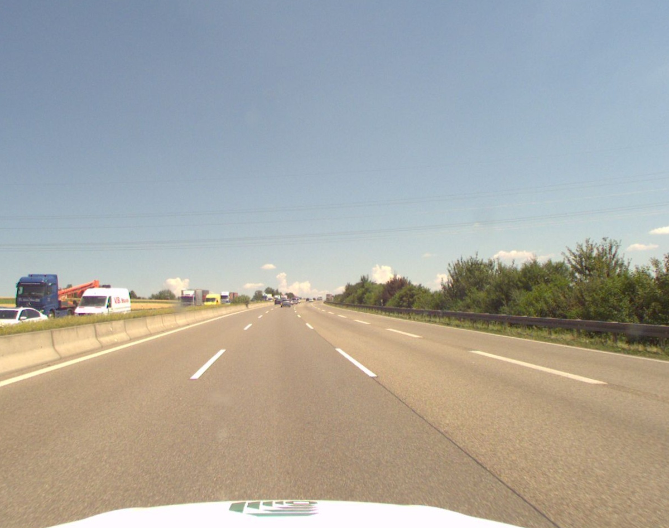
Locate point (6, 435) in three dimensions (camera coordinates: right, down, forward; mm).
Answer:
(-3774, 1928, 5666)

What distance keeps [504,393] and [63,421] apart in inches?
262

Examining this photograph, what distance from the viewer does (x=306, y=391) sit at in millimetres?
9015

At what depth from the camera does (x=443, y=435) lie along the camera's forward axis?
20.1ft

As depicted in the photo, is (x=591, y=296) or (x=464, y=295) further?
(x=464, y=295)

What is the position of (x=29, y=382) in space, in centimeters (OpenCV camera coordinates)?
(-591, 226, 967)

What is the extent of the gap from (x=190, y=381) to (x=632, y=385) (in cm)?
785

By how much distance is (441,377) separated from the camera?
35.4 ft

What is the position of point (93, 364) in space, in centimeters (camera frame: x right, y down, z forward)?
(-604, 245, 1267)

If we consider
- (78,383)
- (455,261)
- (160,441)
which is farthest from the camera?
(455,261)

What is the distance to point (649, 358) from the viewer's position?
14.6 metres

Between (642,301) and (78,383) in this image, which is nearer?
(78,383)

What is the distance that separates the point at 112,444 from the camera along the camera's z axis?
219 inches

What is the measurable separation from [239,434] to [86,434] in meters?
1.76

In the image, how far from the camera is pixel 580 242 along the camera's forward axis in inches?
1133

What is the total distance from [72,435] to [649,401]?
26.2ft

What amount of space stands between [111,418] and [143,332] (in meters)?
17.1

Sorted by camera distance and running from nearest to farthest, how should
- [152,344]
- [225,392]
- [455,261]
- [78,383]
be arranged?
[225,392], [78,383], [152,344], [455,261]

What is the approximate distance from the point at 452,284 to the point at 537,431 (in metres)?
39.4

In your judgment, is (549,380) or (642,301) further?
(642,301)

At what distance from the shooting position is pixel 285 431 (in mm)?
6233

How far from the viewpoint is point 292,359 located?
1389cm

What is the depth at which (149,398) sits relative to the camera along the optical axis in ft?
26.7
